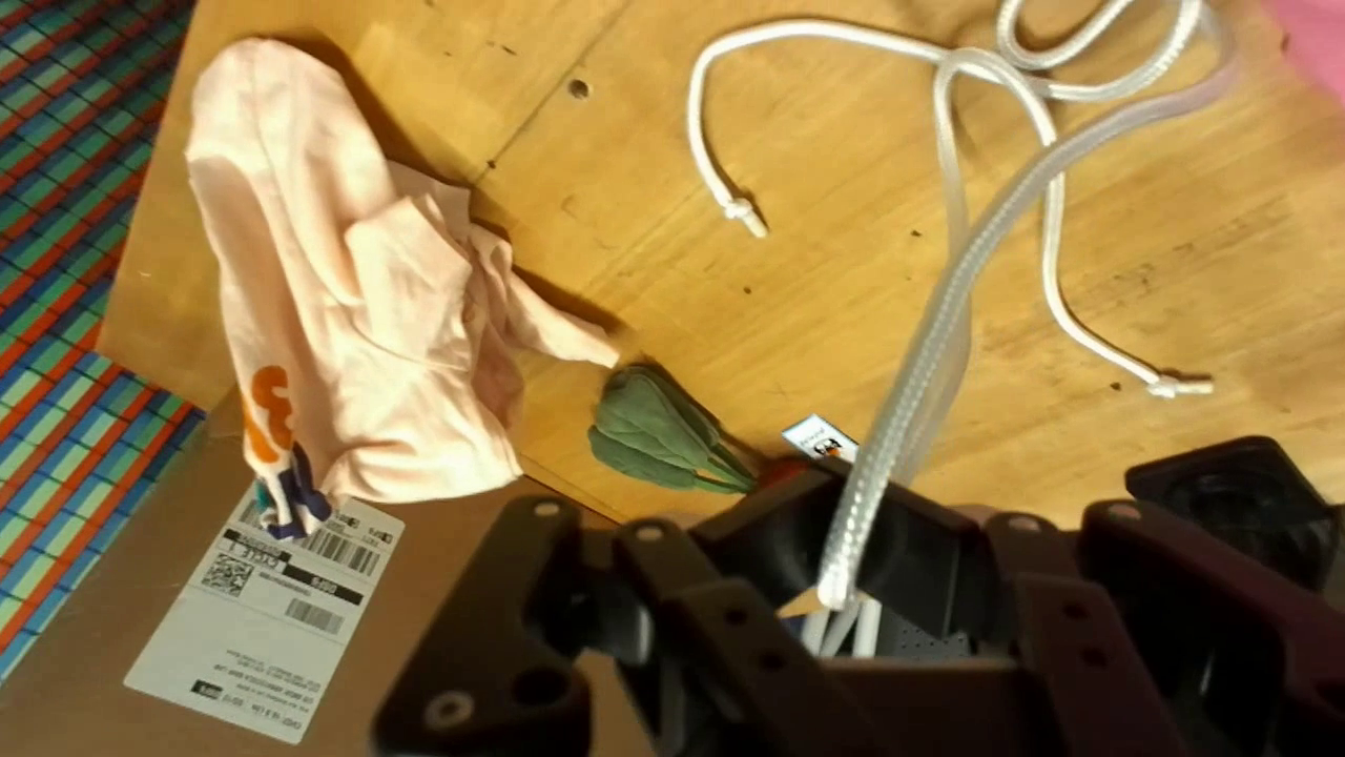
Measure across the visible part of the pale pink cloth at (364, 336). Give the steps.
Actual size: about 22.1 cm
Edge pixels: (190, 179), (518, 474)
Size in the image = sqrt((518 - 190)^2 + (474 - 179)^2) = 441 px
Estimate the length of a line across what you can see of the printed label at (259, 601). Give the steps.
Actual size: about 10.1 cm
Edge pixels: (195, 570), (347, 644)
Size in the image = sqrt((347 - 195)^2 + (644 - 570)^2) = 169 px
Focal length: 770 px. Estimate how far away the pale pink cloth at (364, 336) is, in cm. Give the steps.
Distance = focal length * actual size / size in the image = 770 * 22.1 / 441 = 38.6 cm
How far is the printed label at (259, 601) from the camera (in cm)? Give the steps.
Distance = focal length * actual size / size in the image = 770 * 10.1 / 169 = 46.0 cm
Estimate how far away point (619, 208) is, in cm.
39.2
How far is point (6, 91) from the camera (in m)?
0.900
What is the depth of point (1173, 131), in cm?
29.7
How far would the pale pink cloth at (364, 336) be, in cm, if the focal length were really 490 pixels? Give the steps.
Distance = focal length * actual size / size in the image = 490 * 22.1 / 441 = 24.6 cm
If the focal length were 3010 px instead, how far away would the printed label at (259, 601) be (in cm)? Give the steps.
Distance = focal length * actual size / size in the image = 3010 * 10.1 / 169 = 179.9 cm
